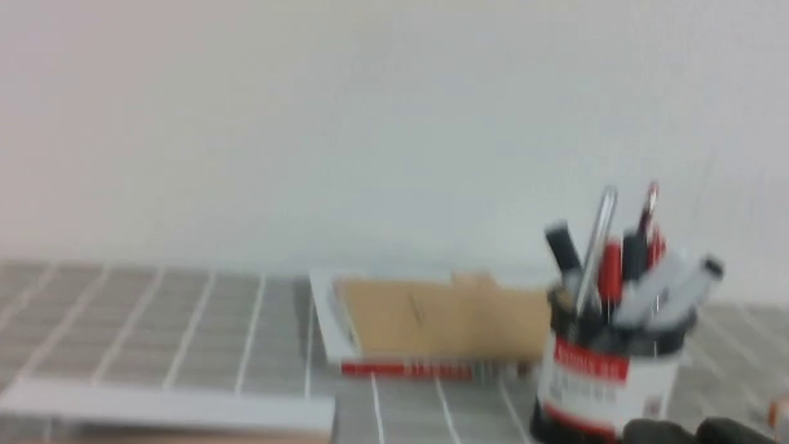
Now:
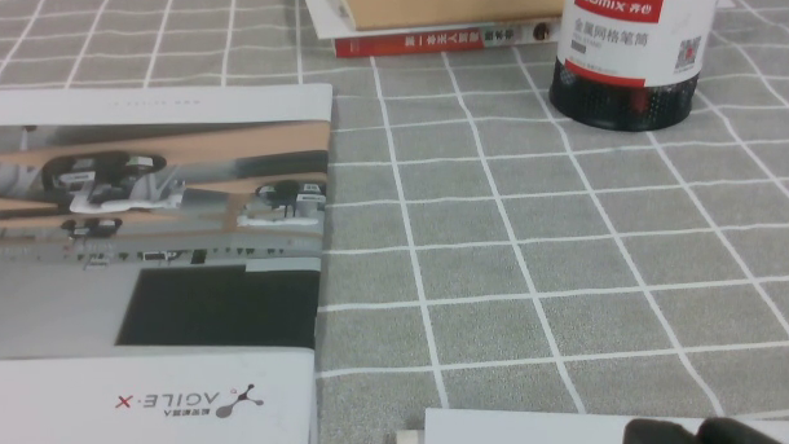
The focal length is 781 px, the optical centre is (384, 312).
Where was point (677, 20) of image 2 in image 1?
[641, 382]
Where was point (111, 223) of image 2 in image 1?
out of view
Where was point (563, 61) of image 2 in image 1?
[542, 402]
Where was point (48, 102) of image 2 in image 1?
[75, 395]
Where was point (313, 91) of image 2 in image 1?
[318, 404]
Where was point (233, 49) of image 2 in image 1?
[250, 360]
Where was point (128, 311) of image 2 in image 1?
out of view
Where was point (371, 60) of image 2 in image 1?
[372, 380]
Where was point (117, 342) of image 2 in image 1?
out of view
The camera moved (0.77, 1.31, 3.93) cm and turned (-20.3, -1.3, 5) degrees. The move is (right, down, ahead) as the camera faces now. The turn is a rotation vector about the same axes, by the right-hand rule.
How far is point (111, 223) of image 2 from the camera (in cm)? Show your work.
Same point in image 1: out of view, so can't triangulate
Depth ≈ 37.6 cm
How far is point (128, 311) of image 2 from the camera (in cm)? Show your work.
Same point in image 1: out of view, so can't triangulate
Depth ≈ 32.8 cm
